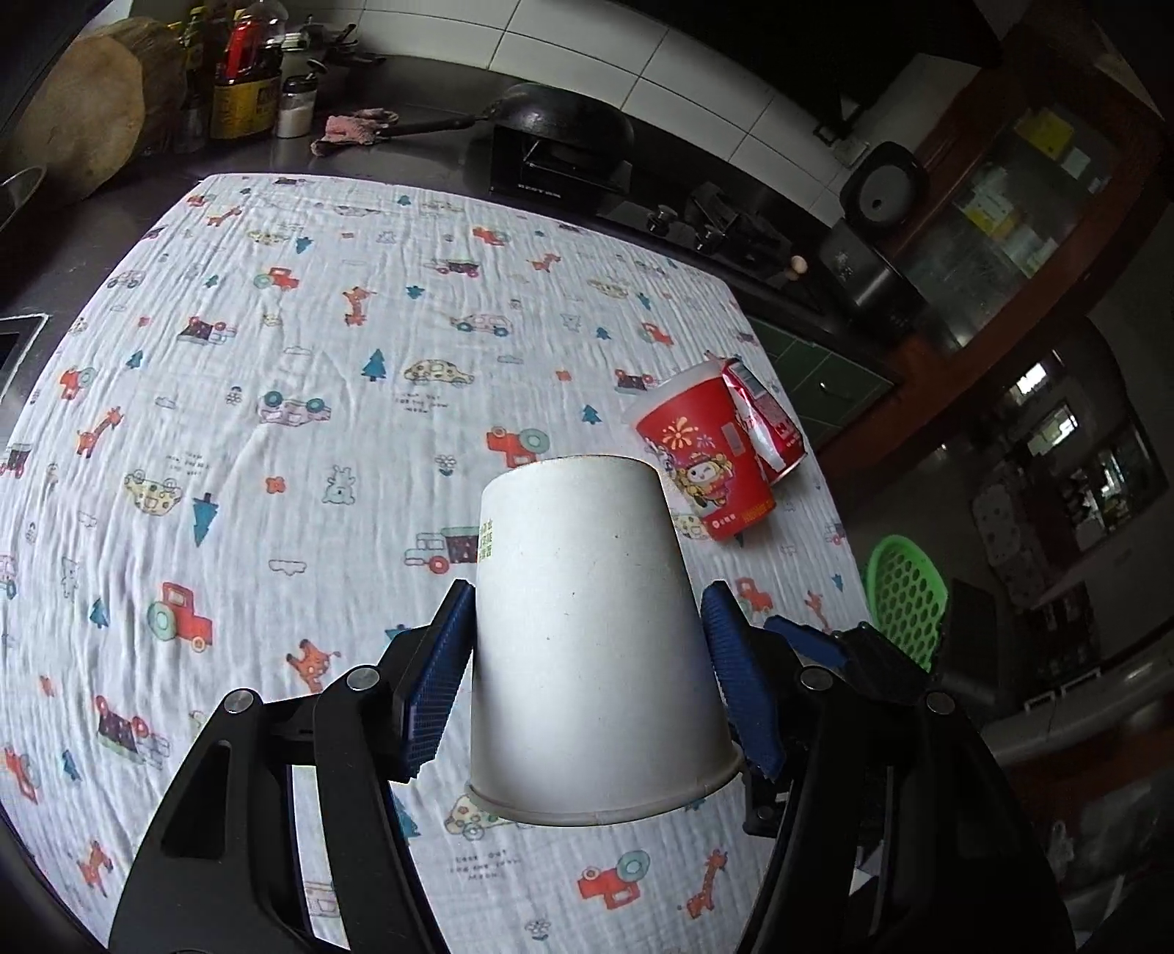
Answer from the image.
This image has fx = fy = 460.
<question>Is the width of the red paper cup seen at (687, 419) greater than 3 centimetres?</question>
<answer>Yes</answer>
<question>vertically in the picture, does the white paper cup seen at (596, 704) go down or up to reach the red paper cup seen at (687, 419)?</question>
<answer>up</answer>
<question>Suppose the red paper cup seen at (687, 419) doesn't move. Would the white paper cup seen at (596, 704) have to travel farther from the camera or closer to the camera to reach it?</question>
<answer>farther</answer>
